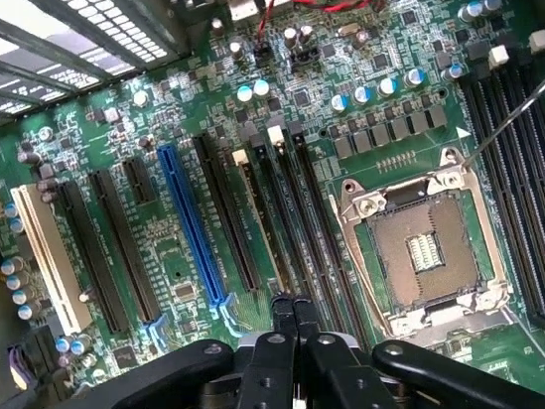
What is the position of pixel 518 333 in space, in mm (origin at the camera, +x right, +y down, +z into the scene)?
(137, 72, 222)

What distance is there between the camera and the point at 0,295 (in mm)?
218

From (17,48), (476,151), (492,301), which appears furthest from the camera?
(492,301)

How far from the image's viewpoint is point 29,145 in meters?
0.216

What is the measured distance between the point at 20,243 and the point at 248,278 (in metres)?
0.133

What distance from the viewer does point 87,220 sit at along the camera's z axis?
0.217m

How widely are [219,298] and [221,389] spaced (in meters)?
0.116

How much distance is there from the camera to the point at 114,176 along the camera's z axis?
0.218 meters

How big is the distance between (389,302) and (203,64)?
0.168m

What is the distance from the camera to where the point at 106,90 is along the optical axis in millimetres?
213

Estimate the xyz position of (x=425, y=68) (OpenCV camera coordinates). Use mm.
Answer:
(82, -73, 209)

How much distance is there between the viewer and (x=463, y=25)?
20.6 centimetres

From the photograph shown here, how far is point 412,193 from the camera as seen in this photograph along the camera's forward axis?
0.215 meters

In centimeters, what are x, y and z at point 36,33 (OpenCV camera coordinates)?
(-8.6, -6.2, 13.7)

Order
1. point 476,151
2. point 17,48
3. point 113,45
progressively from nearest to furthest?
point 17,48, point 113,45, point 476,151

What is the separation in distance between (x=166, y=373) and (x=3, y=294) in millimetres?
184

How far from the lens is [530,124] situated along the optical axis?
0.206 meters

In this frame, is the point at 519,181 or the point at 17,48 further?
the point at 519,181

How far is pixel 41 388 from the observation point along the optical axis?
7.11 inches

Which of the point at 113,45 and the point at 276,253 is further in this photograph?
the point at 276,253

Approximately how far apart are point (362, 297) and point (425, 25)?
15.1 centimetres

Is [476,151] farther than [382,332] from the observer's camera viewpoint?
No

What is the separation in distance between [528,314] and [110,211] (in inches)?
9.36
